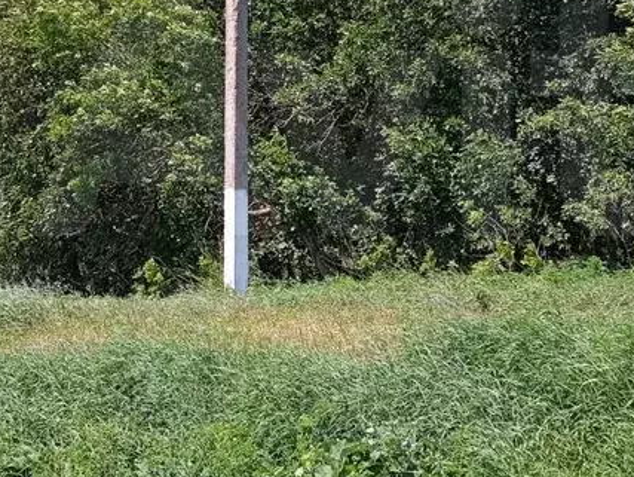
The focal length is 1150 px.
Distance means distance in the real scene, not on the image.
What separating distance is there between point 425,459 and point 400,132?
32.1 feet

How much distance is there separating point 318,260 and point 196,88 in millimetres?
2805

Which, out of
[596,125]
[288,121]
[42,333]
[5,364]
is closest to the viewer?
[5,364]

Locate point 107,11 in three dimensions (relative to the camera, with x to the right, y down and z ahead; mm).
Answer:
(-2889, -3130, 15572)

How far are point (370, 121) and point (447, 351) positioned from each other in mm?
9205

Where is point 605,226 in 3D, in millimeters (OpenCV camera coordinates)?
(3317, -154, 13489)

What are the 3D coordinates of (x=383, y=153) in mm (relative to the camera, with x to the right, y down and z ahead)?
(898, -1150, 15536)

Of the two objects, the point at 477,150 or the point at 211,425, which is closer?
the point at 211,425

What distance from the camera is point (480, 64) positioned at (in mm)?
14993

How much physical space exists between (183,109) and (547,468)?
10620 mm

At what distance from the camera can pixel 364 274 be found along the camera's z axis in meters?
15.0

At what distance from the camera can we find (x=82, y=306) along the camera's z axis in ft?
34.9

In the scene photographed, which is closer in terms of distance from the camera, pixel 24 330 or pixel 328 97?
pixel 24 330

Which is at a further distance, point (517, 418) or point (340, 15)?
point (340, 15)

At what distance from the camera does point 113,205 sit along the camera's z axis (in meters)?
16.3

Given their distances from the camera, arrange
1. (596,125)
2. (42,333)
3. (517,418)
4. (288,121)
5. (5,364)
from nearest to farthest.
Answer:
(517,418) → (5,364) → (42,333) → (596,125) → (288,121)

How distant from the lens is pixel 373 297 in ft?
34.3

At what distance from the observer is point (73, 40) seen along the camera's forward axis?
1560cm

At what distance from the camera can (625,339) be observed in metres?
6.54

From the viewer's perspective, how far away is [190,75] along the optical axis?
49.8 feet

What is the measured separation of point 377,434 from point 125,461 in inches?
50.9

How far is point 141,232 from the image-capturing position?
16.3 m

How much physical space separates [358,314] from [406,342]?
199 centimetres
